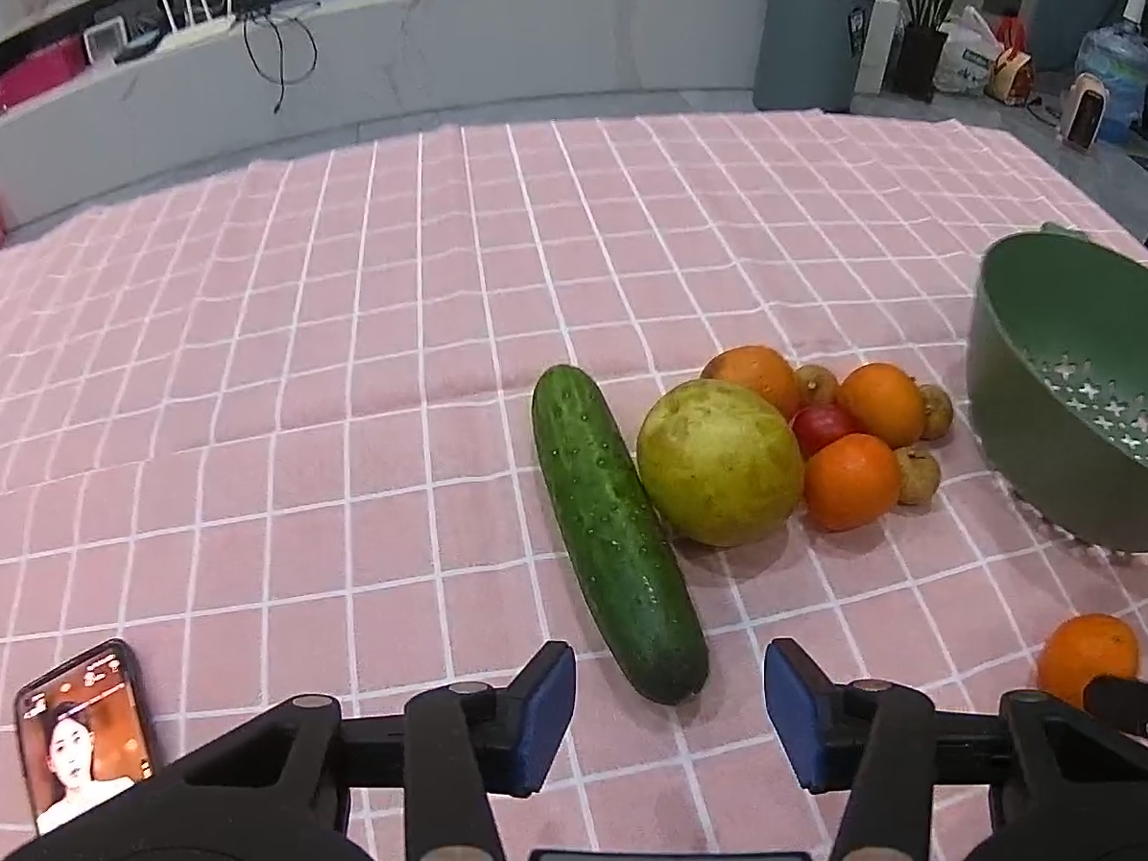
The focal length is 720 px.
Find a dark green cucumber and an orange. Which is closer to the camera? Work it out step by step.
Dark green cucumber: pixel (609, 527), depth ≈ 25.7 cm
Orange: pixel (855, 475), depth ≈ 28.5 cm
Compare the depths: 25.7 < 28.5
Closer: dark green cucumber
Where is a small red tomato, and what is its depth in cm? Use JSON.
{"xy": [818, 423], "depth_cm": 32.1}
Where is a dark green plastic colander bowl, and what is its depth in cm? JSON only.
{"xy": [1116, 406], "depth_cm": 38.6}
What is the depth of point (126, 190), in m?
1.277
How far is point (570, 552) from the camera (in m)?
0.268
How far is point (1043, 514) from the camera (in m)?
0.308
